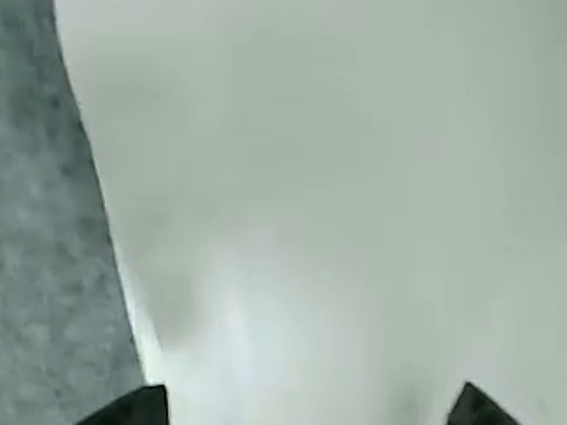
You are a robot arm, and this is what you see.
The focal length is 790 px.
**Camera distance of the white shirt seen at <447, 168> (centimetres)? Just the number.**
13.7

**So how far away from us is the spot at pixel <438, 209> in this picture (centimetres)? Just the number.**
13.9

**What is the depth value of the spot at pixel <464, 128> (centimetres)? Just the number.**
13.5

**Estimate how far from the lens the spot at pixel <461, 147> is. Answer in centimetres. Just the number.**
13.6

